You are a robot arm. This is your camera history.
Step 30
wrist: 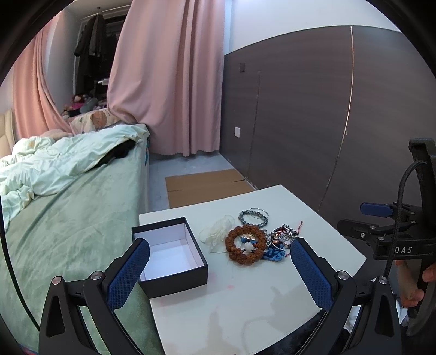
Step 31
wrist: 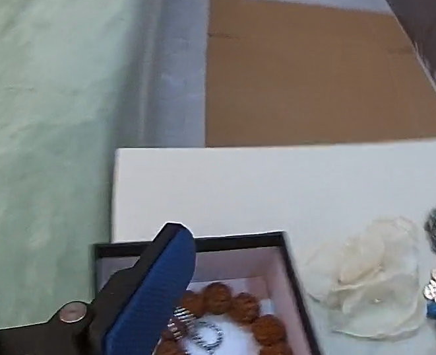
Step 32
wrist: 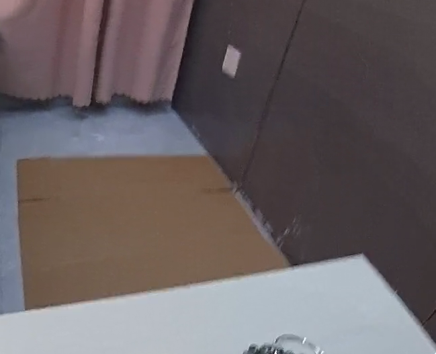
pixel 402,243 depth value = 771mm
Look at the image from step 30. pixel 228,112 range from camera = 1578mm
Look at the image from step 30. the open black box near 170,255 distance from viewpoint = 287mm
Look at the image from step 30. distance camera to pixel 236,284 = 249mm
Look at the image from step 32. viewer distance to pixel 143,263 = 961mm
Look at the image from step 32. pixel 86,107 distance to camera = 1679mm
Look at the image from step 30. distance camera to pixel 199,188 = 1305mm
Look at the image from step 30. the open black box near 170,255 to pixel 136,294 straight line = 100mm
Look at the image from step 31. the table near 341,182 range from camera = 305mm
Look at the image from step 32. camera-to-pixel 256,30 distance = 1250mm
